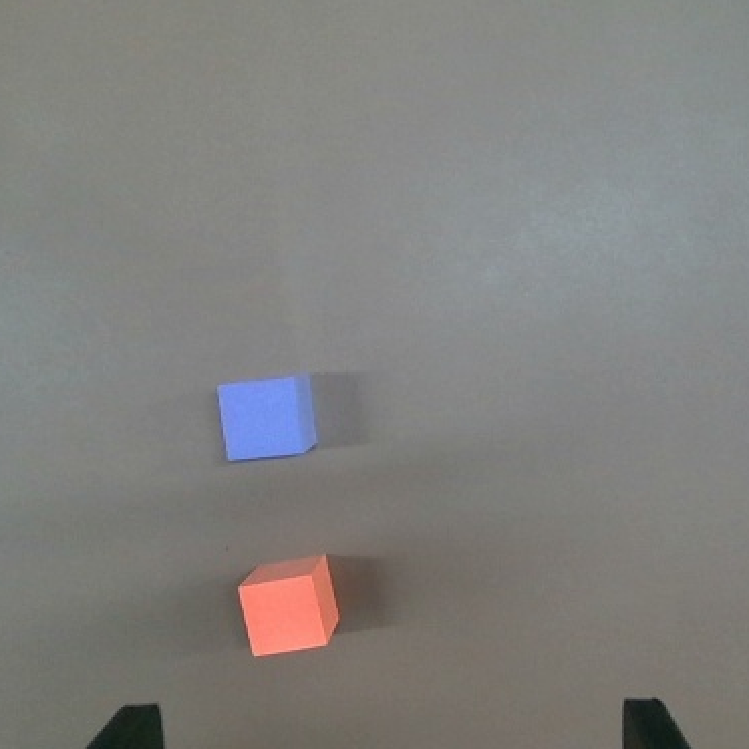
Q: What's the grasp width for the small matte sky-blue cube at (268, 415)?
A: 2.8 inches
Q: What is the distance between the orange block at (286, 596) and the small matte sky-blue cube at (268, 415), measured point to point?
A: 5.8 inches
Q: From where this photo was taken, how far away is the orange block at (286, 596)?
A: 24.5 inches
